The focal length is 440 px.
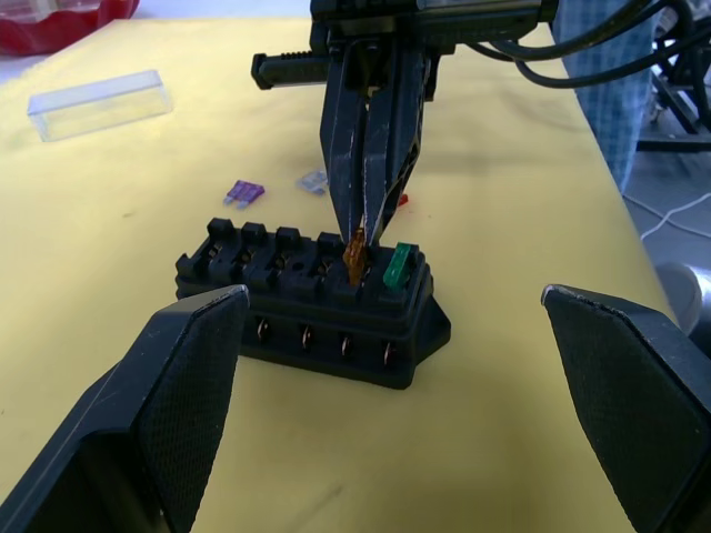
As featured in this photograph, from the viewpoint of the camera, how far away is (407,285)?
0.149 meters

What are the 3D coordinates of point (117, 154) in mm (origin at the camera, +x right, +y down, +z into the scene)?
(-169, -76, 310)

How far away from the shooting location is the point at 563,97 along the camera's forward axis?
324 millimetres

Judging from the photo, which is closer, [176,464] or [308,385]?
[176,464]

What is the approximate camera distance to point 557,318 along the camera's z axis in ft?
0.322

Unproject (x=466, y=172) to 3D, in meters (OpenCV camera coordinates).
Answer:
(0.066, -0.053, 0.258)

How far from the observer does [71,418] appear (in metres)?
0.058

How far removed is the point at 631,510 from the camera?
0.072 meters

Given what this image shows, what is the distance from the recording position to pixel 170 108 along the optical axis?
354 millimetres

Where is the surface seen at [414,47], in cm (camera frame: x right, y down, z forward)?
(2.2, -8.0, 16.2)

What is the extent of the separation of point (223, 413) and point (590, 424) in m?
0.073

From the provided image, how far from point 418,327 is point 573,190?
144 mm

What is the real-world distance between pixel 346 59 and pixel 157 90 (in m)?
0.244

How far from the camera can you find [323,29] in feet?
0.577

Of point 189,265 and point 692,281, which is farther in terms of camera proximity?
point 692,281

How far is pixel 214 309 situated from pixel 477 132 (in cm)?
25.4

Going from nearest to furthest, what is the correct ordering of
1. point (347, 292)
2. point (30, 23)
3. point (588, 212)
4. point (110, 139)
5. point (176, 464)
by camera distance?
point (176, 464) → point (347, 292) → point (588, 212) → point (110, 139) → point (30, 23)

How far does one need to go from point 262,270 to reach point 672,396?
12.6 cm

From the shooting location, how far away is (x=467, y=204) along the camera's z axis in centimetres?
23.4

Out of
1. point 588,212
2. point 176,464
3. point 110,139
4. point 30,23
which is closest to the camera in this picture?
point 176,464

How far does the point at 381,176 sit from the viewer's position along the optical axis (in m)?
0.153

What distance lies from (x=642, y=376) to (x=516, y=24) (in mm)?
142

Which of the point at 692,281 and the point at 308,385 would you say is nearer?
the point at 308,385
